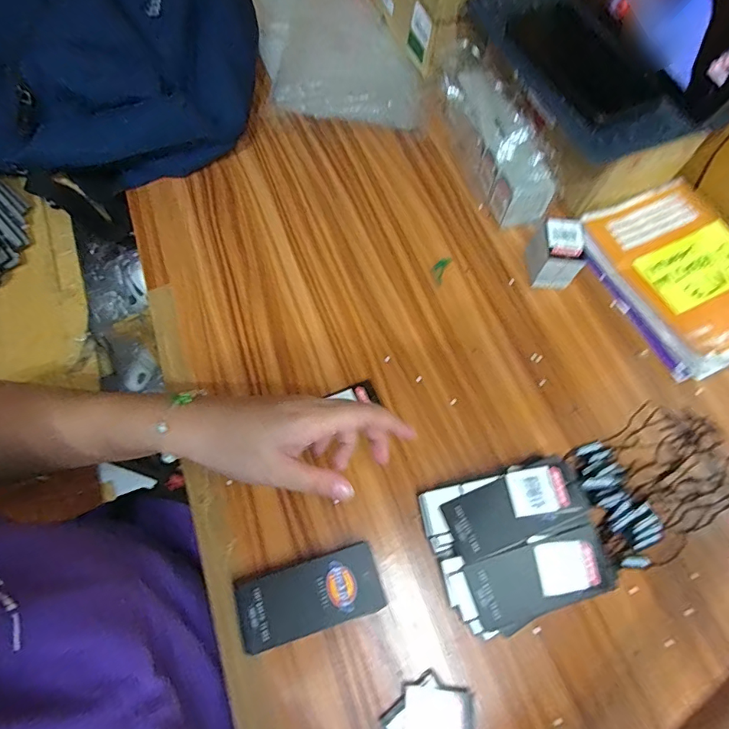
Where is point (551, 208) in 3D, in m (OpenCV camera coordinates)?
(0.206, -0.173, 0.500)

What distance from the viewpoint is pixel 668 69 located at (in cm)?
45.7

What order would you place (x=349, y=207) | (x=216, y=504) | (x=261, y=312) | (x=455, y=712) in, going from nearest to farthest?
(x=455, y=712)
(x=216, y=504)
(x=261, y=312)
(x=349, y=207)

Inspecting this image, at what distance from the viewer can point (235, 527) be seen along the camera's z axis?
383 mm

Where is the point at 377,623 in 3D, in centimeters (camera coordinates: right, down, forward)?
(1.0, 20.4, 35.8)

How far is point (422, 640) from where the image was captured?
0.35 meters

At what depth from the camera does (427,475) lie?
403mm

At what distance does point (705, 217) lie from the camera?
0.51 metres

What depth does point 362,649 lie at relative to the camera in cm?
35.1

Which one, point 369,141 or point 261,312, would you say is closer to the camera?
point 261,312

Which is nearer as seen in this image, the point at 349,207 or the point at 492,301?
the point at 492,301

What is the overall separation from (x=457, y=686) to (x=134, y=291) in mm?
570

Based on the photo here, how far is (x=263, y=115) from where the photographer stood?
1.816 ft

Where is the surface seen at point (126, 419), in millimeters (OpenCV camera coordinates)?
(-159, 36, 298)

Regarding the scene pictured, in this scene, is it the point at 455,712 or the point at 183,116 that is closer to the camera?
the point at 455,712

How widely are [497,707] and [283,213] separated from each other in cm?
50.9

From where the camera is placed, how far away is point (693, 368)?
0.45 metres

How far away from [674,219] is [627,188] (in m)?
0.06

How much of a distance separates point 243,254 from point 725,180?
1.741 feet

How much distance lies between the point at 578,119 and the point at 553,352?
0.751 feet

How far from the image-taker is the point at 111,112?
0.48m

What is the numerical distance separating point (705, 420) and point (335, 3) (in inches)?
29.03

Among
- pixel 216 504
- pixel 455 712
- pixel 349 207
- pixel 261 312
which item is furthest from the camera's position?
pixel 349 207
